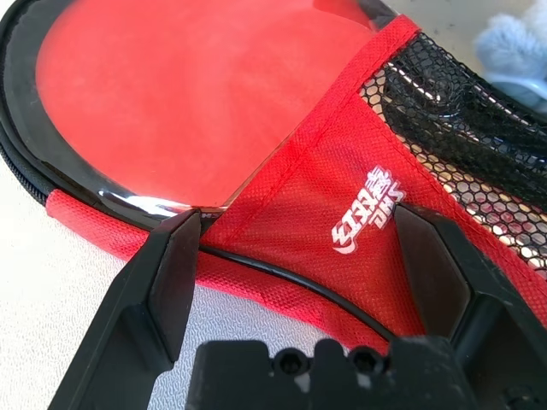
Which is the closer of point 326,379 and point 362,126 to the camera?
point 326,379

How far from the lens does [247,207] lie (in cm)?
12.2

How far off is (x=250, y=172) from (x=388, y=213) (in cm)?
5.4

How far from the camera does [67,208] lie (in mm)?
129

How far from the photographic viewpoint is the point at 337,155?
12.7 cm

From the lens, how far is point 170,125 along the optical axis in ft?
0.46

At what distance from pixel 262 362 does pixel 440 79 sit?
12.7 cm

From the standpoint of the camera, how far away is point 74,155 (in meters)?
0.14

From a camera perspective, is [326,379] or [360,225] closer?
[326,379]

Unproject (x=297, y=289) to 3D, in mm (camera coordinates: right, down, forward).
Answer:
(8, 28, 114)

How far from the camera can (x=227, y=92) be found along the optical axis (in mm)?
146

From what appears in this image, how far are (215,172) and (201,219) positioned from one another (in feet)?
0.07

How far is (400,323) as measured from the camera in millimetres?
109

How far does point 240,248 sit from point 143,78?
0.295 feet

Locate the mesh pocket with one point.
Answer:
(461, 162)

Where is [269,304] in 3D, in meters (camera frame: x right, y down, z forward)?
(-0.001, 0.033, 0.114)

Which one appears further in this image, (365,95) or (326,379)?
(365,95)

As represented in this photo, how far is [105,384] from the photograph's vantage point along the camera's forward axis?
0.209 feet
